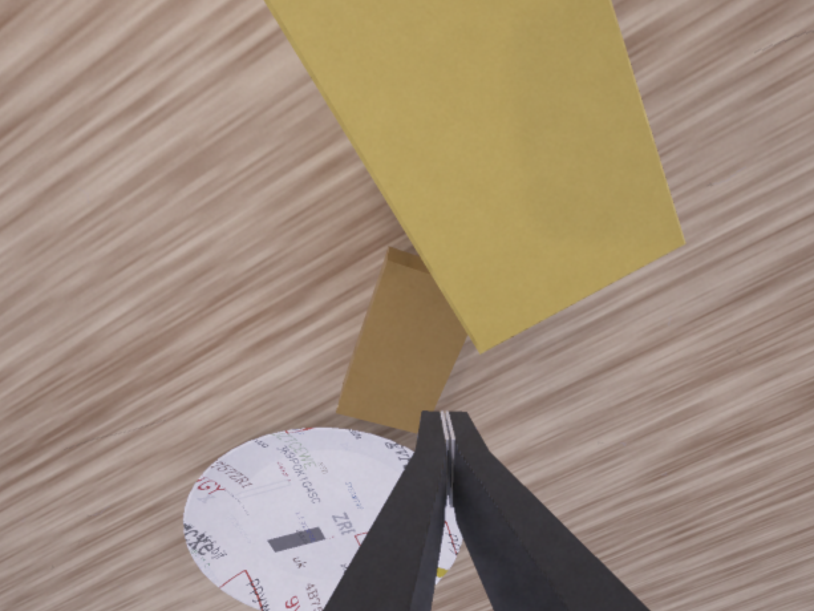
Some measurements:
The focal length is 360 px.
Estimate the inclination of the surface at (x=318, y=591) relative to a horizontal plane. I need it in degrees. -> 22
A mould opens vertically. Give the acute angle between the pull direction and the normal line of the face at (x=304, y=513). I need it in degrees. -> 0
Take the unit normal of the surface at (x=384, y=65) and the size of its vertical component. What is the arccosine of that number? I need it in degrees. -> 0
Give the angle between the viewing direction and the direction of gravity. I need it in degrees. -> 22
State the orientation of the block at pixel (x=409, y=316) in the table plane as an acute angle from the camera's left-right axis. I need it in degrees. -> 71
